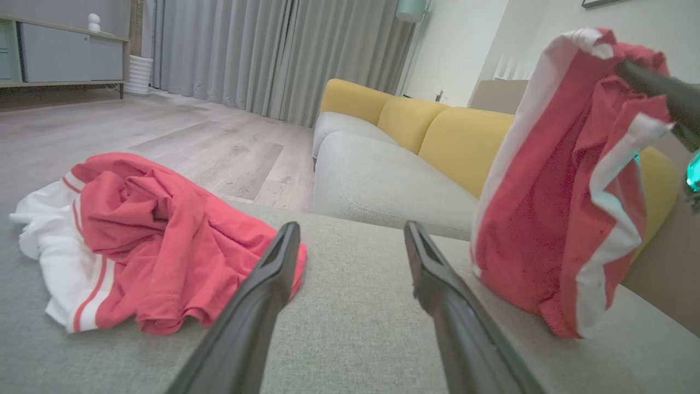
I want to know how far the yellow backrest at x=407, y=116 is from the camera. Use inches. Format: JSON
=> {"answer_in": 78.5}
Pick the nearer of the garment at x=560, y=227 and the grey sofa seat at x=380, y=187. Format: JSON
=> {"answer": "garment"}
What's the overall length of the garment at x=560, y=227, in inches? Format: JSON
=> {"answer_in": 10.6}
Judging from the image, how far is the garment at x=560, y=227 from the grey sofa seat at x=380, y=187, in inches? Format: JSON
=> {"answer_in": 19.4}
